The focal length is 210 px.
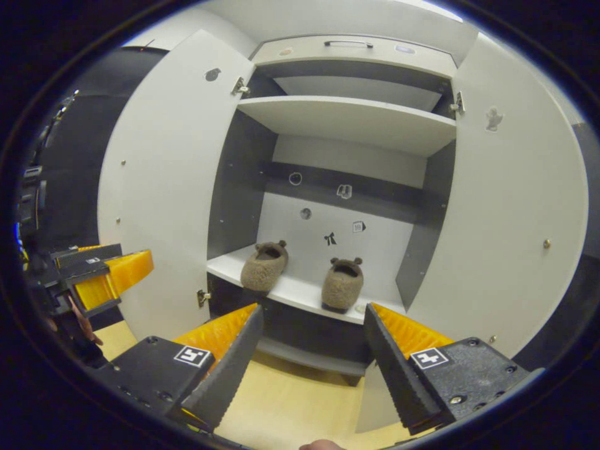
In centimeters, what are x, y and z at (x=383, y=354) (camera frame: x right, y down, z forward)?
(4.6, 8.5, 8.5)

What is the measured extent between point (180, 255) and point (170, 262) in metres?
0.031

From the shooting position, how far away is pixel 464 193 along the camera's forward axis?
0.229 meters

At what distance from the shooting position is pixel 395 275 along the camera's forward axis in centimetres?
55.8

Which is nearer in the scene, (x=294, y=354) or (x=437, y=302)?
(x=437, y=302)

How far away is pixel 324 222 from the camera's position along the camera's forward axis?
2.041 ft

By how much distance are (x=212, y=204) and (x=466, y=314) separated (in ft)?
1.715

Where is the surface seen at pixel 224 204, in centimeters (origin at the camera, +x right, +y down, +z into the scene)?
(-19.6, -6.1, 48.9)

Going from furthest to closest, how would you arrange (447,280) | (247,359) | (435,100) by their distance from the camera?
1. (435,100)
2. (447,280)
3. (247,359)

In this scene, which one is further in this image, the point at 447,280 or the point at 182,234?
the point at 182,234

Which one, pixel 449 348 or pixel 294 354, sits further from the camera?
pixel 294 354

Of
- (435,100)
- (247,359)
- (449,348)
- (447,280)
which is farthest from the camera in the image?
(435,100)

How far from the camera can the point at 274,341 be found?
1.432 feet

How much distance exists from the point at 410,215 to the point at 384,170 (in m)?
0.173

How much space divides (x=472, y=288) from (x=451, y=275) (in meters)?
0.066

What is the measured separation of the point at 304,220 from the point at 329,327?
0.391m

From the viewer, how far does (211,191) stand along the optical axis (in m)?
0.425

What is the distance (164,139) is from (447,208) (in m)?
0.521

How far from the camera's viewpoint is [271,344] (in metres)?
0.422

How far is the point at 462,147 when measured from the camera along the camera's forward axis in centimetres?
22.9

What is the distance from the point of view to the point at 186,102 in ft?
0.837

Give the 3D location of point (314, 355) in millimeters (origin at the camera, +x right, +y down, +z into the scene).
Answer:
(29, 368, 401)

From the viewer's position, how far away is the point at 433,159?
0.428 meters
